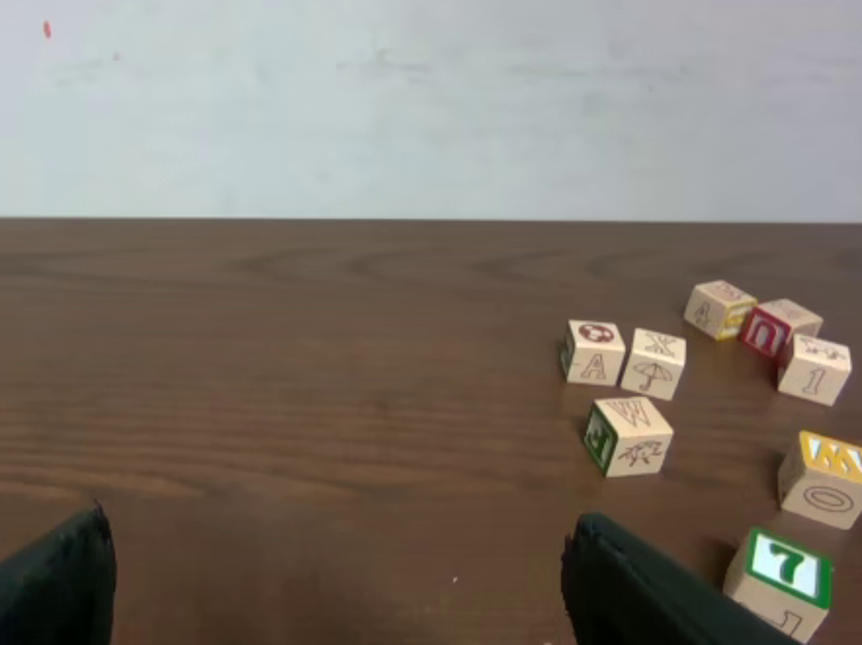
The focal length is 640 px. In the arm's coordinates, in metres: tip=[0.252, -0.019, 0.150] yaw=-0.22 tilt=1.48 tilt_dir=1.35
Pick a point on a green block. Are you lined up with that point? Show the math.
Green block: pixel (780, 577)
Where the gripper would land if lowered vertically: below the picture
Gap right in the picture ≈ 0.180 m
Gap up in the picture ≈ 0.098 m
Picture right, in the arm's axes = (cos(yaw), sin(yaw)) = (cos(-0.22), sin(-0.22)) = (0.976, -0.218)
Picture up, in the arm's axes = (-sin(yaw), cos(yaw)) = (0.218, 0.976)
Move = gap right × picture right + gap up × picture up = 0.180 × (0.976, -0.218) + 0.098 × (0.218, 0.976) = (0.197, 0.056) m
Goal = tip + move = (0.252, -0.019) + (0.197, 0.056) = (0.449, 0.037) m
Length of the move = √(0.197² + 0.056²) = 0.205 m
Lined up (within 0.02 m)? 0.205 ≥ 0.02, so no
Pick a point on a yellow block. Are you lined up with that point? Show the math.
Yellow block: pixel (827, 479)
Where the gripper would land if lowered vertically: below the picture
Gap right in the picture ≈ 0.239 m
Gap up in the picture ≈ 0.157 m
Picture right, in the arm's axes = (cos(yaw), sin(yaw)) = (cos(-0.22), sin(-0.22)) = (0.976, -0.218)
Picture up, in the arm's axes = (-sin(yaw), cos(yaw)) = (0.218, 0.976)
Move = gap right × picture right + gap up × picture up = 0.239 × (0.976, -0.218) + 0.157 × (0.218, 0.976) = (0.267, 0.101) m
Goal = tip + move = (0.252, -0.019) + (0.267, 0.101) = (0.519, 0.082) m
Length of the move = √(0.267² + 0.101²) = 0.285 m
Lined up (within 0.02 m)? 0.285 ≥ 0.02, so no
